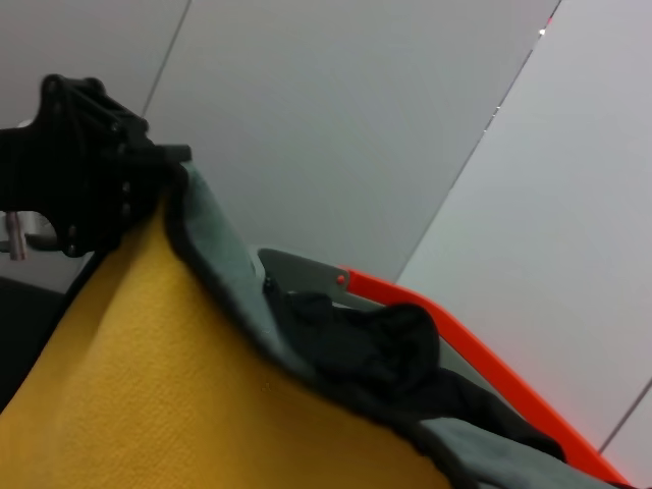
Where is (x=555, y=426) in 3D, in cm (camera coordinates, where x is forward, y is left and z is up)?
(53.8, -19.3, -15.6)

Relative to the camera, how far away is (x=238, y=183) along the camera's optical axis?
73.0cm

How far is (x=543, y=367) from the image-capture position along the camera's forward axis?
23.97 inches

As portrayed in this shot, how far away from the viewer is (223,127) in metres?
0.695

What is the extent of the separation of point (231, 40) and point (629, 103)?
1.356 feet

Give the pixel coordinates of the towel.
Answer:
(154, 387)

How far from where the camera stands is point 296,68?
69.4 cm

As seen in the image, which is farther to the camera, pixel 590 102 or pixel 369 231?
pixel 369 231

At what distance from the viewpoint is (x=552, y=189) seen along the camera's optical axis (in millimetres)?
679

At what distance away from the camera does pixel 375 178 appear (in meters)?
0.788

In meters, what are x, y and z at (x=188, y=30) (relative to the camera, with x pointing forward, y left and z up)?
(0.640, 0.148, 0.222)

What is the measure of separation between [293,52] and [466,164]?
0.280 m

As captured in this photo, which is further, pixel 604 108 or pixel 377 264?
pixel 377 264

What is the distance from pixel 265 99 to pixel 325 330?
11.47 inches

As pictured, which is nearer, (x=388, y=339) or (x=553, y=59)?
(x=388, y=339)

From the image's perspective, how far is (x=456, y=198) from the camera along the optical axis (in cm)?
81.2

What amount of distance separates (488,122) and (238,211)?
1.124ft

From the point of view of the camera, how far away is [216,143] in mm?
700
